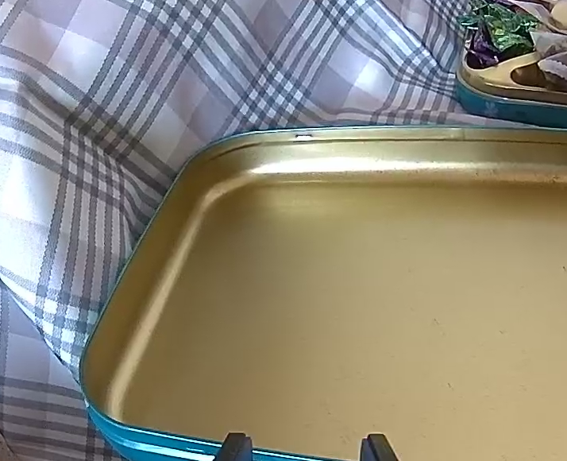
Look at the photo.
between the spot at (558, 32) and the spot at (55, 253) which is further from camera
The spot at (558, 32)
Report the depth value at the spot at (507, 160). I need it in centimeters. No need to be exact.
Approximately 33 centimetres
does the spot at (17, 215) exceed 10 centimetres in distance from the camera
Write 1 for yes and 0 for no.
1
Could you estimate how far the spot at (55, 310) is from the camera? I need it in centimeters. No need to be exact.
Approximately 25 centimetres
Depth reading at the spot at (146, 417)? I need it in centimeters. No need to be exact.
Approximately 25 centimetres
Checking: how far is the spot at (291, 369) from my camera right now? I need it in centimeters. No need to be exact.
Approximately 26 centimetres
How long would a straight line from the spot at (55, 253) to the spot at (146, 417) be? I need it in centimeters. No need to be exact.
Approximately 8 centimetres
